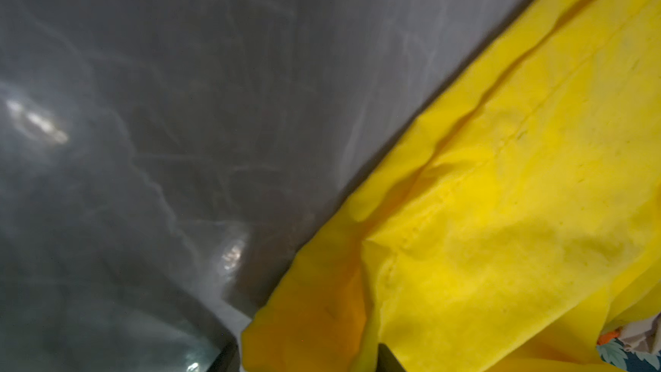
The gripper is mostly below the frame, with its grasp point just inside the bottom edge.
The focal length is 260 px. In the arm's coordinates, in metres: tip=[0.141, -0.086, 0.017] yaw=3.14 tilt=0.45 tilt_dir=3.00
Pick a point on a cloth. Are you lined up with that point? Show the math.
Cloth: at (503, 243)
Spot straight below the gripper: (290, 328)
Error right in the image ≈ 0.101 m
Error up in the image ≈ 0.020 m
Image right, in the arm's axes = (cos(yaw), sin(yaw)) = (cos(3.14), sin(3.14)) = (-1.000, 0.002)
Image up, in the arm's axes = (-sin(yaw), cos(yaw)) = (-0.002, -1.000)
Move = error right · image right + error up · image up = 0.101 · (-1.000, 0.002) + 0.020 · (-0.002, -1.000) = (-0.101, -0.020) m
Goal = tip + move = (0.141, -0.086) + (-0.101, -0.020) = (0.040, -0.106) m
Length of the move = √((-0.101)² + (-0.020)²) = 0.103 m
Lined up (within 0.02 m)? 0.103 ≥ 0.02, so no
